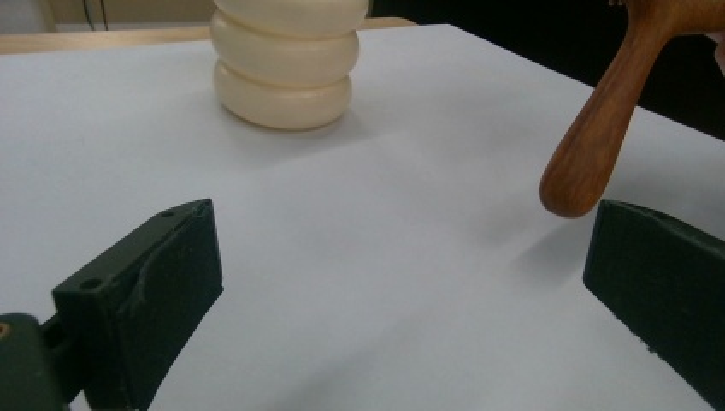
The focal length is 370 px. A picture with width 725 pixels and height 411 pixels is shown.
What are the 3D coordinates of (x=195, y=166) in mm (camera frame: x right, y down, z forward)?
(-102, -24, 225)

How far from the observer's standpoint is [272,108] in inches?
9.98

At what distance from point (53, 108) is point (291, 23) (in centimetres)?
17.0

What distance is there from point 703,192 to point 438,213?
10.21 inches

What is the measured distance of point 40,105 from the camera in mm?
244

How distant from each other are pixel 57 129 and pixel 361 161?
0.193 m

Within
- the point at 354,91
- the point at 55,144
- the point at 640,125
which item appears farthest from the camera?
the point at 640,125

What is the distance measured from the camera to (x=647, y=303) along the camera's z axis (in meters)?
0.078

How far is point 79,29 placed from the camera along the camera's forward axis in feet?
3.917

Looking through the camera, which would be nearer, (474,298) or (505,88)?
(474,298)

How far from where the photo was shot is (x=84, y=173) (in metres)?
0.204

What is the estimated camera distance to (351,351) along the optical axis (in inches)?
6.04

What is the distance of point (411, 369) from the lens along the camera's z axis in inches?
6.00

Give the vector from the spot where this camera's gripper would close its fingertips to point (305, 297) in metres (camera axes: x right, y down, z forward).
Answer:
(-0.036, 0.040, 0.058)

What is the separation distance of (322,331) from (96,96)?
9.50 inches

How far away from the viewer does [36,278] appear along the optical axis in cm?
15.3

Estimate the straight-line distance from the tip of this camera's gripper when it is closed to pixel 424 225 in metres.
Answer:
0.114

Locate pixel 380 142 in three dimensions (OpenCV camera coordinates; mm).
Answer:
(14, -48, 285)

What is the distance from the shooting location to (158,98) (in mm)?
276

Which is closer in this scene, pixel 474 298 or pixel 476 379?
pixel 476 379

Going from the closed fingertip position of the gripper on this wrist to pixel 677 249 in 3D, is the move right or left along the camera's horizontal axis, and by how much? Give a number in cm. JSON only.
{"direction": "right", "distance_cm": 5.1}

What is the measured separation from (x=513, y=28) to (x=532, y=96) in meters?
0.297

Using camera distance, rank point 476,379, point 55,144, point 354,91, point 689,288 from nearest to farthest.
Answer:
point 689,288 → point 476,379 → point 55,144 → point 354,91

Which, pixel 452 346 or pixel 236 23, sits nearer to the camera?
pixel 452 346

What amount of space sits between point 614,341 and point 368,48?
0.383m

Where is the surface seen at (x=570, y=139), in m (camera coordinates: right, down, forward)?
(0.100, -0.032, 0.178)

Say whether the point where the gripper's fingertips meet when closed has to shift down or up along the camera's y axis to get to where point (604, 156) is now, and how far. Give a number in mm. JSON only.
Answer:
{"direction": "up", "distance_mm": 25}
